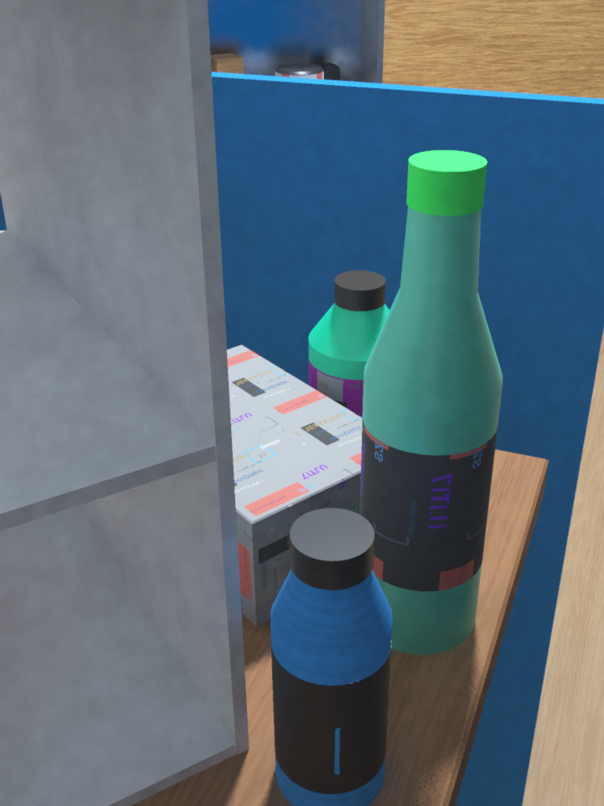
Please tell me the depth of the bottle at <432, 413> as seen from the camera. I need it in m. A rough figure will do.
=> around 0.38 metres
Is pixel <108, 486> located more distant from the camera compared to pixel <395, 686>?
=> no
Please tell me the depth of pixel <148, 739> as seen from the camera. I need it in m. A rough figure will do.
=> around 0.40 metres
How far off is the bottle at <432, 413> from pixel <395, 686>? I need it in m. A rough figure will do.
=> around 0.14 metres
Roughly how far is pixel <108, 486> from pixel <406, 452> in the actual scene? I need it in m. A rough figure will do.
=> around 0.14 metres
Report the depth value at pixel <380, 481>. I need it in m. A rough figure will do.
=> around 0.41 metres
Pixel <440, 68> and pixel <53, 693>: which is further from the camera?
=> pixel <440, 68>
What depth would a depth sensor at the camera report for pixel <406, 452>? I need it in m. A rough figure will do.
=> around 0.39 metres
